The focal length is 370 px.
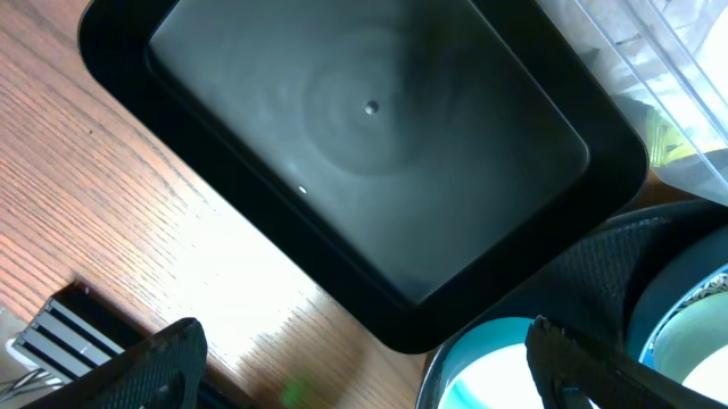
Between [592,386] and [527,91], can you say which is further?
[527,91]

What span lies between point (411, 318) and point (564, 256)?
0.375 ft

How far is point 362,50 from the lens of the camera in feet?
0.732

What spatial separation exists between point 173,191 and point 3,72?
0.411ft

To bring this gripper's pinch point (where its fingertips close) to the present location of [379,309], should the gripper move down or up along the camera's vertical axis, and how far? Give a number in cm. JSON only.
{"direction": "down", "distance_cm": 4.0}

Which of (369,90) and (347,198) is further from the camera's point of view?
(347,198)

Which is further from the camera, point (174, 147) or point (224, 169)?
point (224, 169)

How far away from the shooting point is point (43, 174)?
252mm

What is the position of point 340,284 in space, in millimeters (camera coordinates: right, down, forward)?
(-18, 52, 245)

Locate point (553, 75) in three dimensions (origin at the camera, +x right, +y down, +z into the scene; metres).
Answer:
(0.108, -0.075, 0.213)

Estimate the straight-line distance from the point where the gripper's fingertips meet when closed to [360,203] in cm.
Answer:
15.9

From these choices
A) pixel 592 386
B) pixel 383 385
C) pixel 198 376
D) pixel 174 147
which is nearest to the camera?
pixel 592 386

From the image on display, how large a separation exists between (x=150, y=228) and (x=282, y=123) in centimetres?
12.4

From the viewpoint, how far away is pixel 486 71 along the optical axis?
224 millimetres

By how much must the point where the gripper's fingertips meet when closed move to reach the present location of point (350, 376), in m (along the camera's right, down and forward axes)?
(-0.012, 0.102, 0.196)

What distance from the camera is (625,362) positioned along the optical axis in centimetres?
6.7

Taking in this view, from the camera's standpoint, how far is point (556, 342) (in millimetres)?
82

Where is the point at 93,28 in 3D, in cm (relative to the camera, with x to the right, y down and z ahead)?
(-14.7, -9.5, 19.7)

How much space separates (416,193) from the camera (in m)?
0.247

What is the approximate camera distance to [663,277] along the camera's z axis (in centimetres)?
23.3

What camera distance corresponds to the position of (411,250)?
25.9cm

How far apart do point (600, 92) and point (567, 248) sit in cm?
8.9

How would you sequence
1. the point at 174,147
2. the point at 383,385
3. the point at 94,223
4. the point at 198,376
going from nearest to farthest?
the point at 198,376 < the point at 174,147 < the point at 94,223 < the point at 383,385

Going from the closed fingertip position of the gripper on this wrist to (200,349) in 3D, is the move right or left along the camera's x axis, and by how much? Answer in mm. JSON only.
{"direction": "left", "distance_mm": 42}

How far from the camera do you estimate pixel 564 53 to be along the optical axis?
0.194 m

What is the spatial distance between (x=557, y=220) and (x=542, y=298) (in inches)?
2.42

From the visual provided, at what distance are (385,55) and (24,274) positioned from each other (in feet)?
1.009
